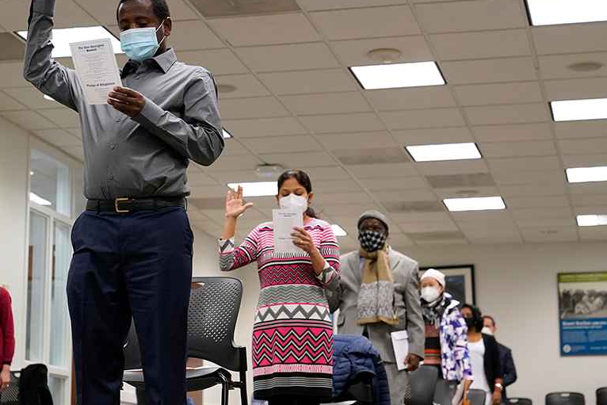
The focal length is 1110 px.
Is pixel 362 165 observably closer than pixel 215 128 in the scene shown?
No

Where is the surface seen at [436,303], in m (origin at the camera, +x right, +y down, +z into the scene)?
(0.90, 0.69, 7.60)

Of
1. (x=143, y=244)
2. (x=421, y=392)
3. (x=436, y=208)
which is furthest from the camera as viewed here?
(x=436, y=208)

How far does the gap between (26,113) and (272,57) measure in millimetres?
2577

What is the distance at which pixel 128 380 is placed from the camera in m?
3.71

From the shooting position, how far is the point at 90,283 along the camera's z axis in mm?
2938

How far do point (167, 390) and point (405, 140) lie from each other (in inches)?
307

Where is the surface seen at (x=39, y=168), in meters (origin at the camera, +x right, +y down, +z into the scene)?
(-2.55, -0.33, 10.63)

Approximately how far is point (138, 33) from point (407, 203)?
1042cm

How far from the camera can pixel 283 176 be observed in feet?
16.0

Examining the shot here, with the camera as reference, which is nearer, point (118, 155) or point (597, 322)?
point (118, 155)

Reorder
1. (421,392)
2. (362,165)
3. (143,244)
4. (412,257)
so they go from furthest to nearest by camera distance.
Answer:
(412,257) → (362,165) → (421,392) → (143,244)

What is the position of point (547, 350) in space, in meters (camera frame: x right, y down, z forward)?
(3.39, 2.06, 15.51)

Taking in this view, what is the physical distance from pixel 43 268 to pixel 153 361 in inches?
306

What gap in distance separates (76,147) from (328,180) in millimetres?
2836

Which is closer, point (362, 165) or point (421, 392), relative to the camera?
point (421, 392)

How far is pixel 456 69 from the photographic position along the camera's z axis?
8482 millimetres

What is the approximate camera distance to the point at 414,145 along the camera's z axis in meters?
10.7

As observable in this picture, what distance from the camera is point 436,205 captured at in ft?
44.1

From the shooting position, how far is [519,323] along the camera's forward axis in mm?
15763

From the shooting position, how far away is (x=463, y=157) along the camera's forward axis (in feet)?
36.6

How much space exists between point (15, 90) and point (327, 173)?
3.93 m

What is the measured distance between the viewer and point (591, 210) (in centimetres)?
1362
